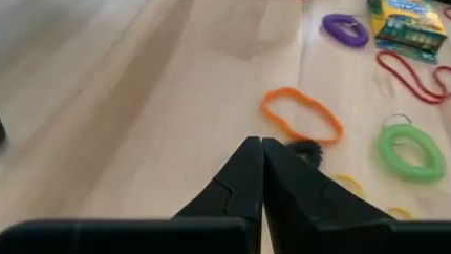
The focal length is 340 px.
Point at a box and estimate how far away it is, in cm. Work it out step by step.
Location: (407, 24)
Edges: (369, 11), (446, 33)
Span in the image = sqrt((446 - 369)^2 + (33 - 11)^2) = 80 px
Physical span ≈ 8.7 cm
Depth = focal length * physical span / span in the image = 340 * 8.7 / 80 = 37.0 cm
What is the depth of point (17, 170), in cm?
19.6
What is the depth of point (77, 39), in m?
0.287
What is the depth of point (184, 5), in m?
0.357
